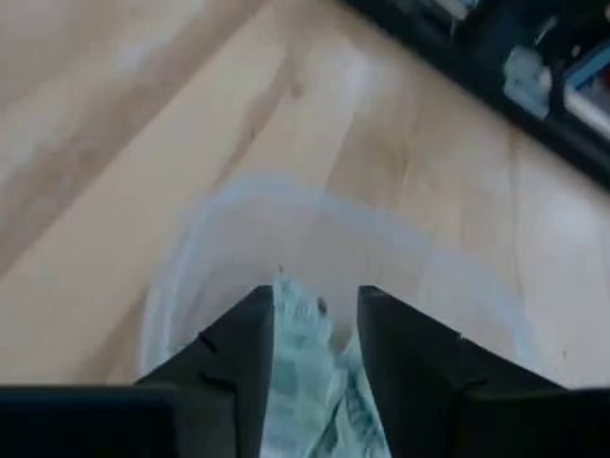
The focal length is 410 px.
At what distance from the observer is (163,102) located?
0.202 metres

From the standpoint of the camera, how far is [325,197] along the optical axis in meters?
0.223

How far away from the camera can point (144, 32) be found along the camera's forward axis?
0.221 meters

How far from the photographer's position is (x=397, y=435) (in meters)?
0.082

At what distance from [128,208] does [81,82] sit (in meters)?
0.071

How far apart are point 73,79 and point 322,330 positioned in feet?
0.525

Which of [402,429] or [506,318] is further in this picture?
[506,318]

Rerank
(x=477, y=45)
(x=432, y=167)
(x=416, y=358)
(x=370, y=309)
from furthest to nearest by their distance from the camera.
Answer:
(x=477, y=45) → (x=432, y=167) → (x=370, y=309) → (x=416, y=358)

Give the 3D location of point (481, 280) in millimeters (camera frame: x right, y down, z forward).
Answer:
(104, 31, 252)

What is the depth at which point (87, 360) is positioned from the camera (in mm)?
130

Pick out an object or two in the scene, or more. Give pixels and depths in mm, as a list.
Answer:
- bin (245, 242): 183 mm
- sachet (309, 369): 159 mm

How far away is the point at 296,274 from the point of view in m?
0.189

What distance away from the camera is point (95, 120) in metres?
0.177

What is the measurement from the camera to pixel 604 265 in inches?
13.25

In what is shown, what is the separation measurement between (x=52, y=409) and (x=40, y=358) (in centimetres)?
11.3

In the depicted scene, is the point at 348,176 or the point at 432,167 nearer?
the point at 348,176

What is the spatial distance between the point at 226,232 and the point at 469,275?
0.150 m

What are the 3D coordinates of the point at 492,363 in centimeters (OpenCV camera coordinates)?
(2.9, 2.1, 6.7)
